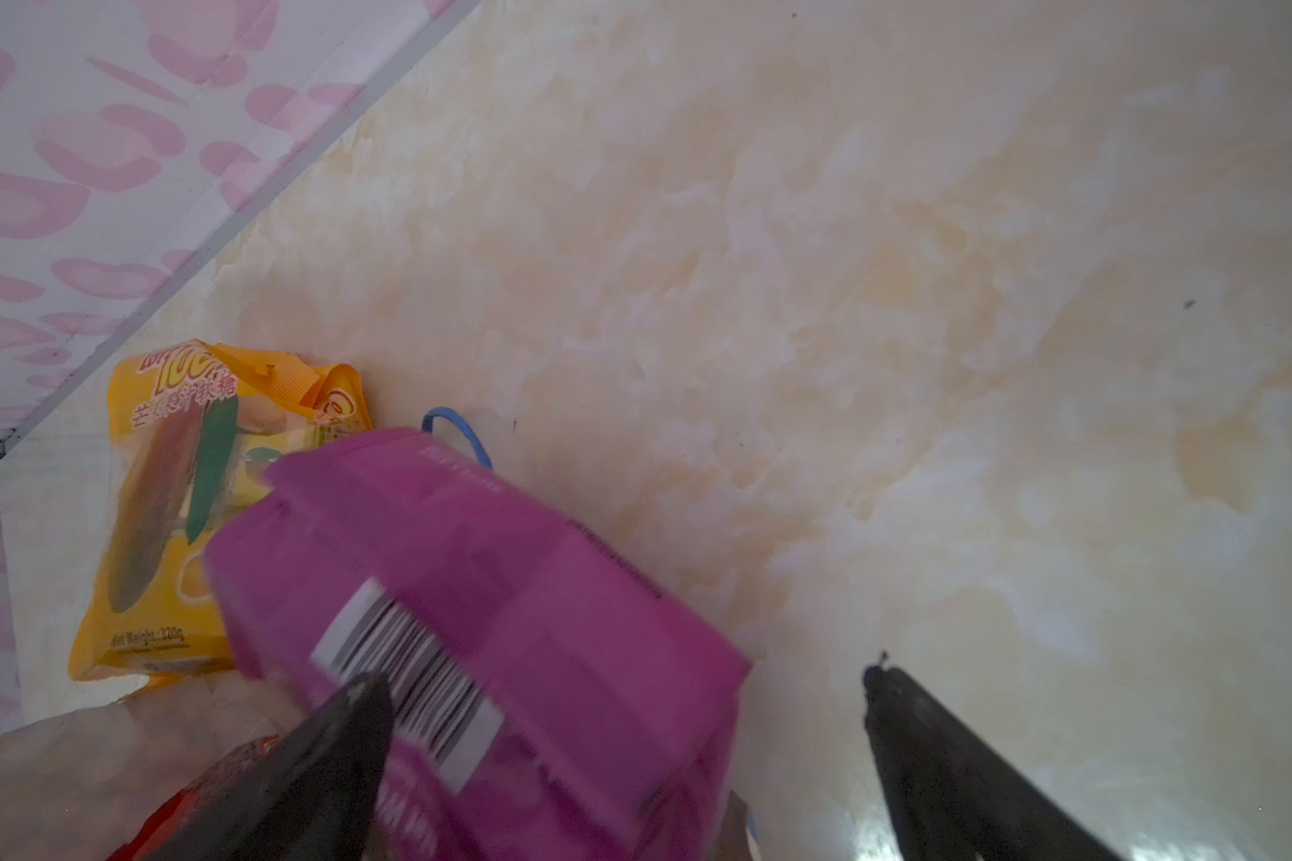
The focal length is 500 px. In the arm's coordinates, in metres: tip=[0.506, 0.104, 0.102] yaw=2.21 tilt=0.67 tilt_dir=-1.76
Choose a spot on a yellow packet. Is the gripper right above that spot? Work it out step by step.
Yellow packet: at (211, 409)
Spot straight below the gripper: (741, 573)
Error right in the image ~ -0.204 m
Error up in the image ~ 0.054 m
Image right, in the arm's axes = (cos(yaw), sin(yaw)) = (cos(2.21), sin(2.21)) = (-0.597, 0.803)
Image up, in the arm's axes = (-sin(yaw), cos(yaw)) = (-0.803, -0.597)
Move = error right * image right + error up * image up = -0.204 * (-0.597, 0.803) + 0.054 * (-0.803, -0.597) = (0.078, -0.196) m
New position = tip + move = (0.506, 0.104) + (0.078, -0.196) = (0.584, -0.092) m
Distance to move = sqrt(0.078**2 + (-0.196)**2) = 0.211 m
Lined up (within 0.02 m)? 0.211 >= 0.02, so no
